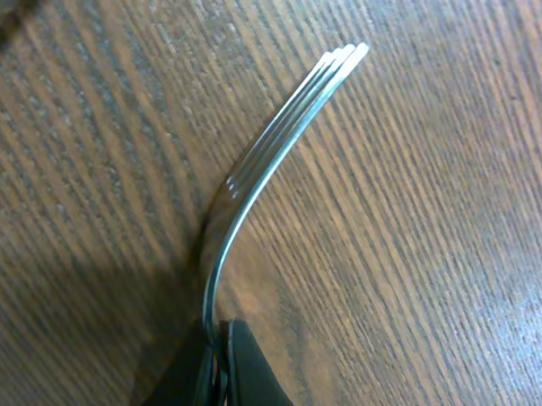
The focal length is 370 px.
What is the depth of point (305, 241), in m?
0.10
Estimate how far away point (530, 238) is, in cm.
9.5
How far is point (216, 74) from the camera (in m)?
0.09
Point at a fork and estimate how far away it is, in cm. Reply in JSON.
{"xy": [251, 173], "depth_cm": 8.8}
